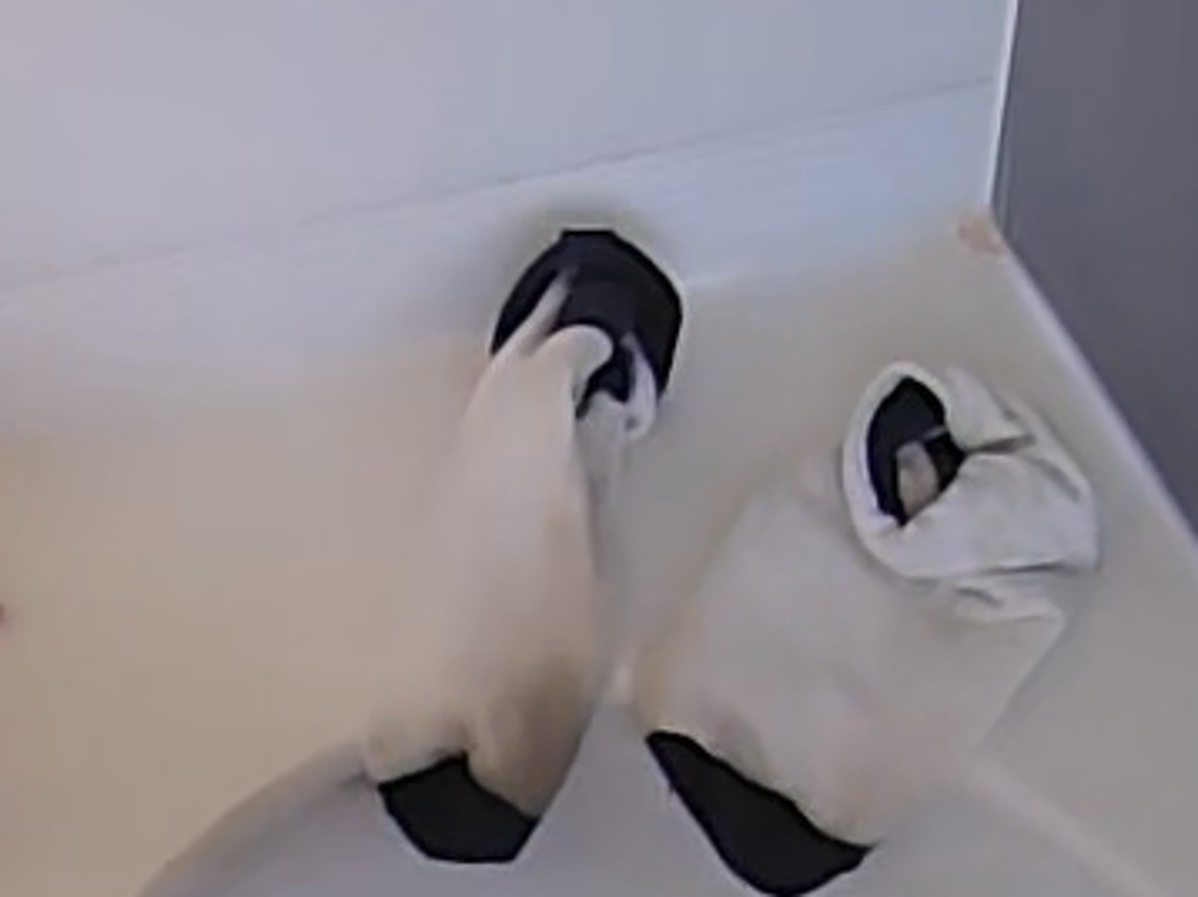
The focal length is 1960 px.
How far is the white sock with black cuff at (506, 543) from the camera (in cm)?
55.4
